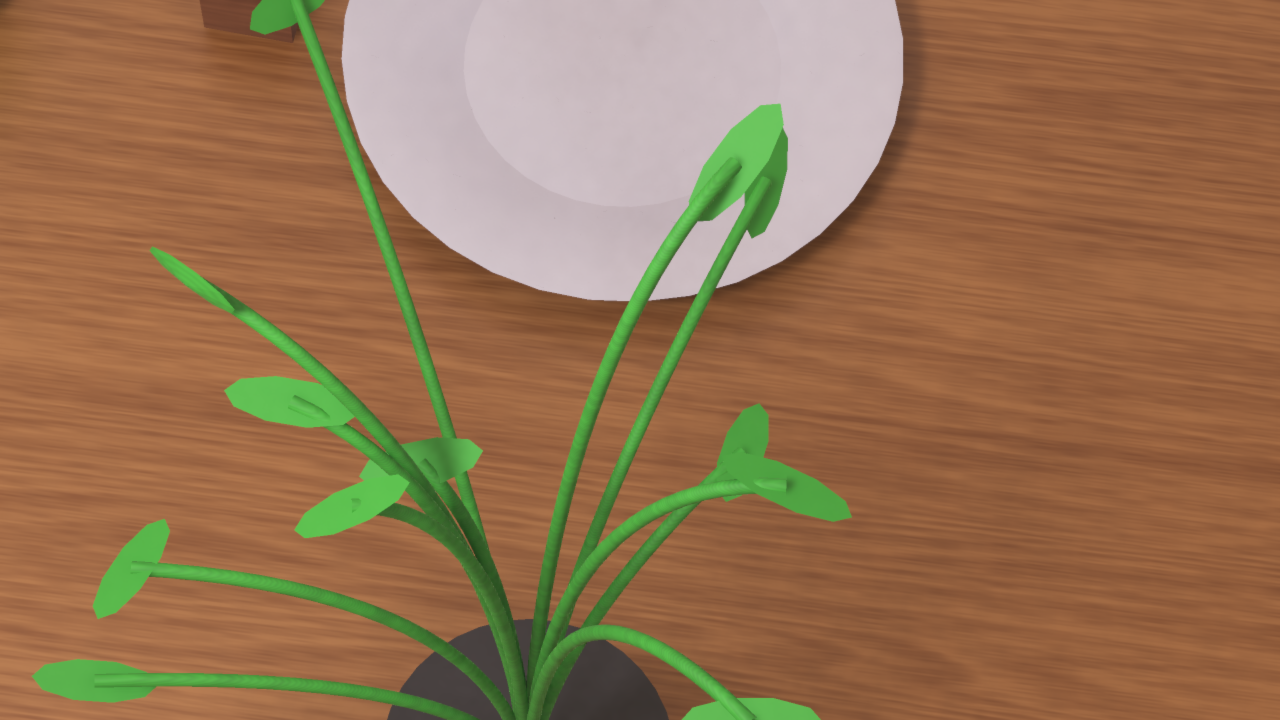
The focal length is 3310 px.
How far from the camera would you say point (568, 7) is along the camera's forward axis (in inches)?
48.12

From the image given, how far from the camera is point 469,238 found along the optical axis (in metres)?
1.168

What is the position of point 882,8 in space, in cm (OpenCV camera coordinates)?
(8.9, -12.9, 121.2)

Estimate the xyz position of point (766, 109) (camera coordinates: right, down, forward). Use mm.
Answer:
(30, -59, 784)

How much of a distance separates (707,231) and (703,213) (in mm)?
394

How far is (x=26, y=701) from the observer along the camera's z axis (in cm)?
110.8

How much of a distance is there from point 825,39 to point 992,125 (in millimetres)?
69

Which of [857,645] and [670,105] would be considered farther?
[670,105]

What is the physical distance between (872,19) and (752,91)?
51mm

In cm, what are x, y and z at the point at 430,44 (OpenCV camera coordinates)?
(-7.7, -11.5, 120.8)

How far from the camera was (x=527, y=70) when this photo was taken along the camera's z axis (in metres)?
1.211

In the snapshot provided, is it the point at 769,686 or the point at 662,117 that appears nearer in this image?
the point at 769,686

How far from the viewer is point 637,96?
120.7 centimetres

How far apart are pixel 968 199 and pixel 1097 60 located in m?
0.077

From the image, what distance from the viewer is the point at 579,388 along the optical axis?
116.2cm

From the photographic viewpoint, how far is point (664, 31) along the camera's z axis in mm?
1219

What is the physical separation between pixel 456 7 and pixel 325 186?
0.085 metres

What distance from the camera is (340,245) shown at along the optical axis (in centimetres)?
118.3

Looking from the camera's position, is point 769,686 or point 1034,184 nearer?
point 769,686

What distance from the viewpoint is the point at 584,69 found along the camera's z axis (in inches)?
47.70

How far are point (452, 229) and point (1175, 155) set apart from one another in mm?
266
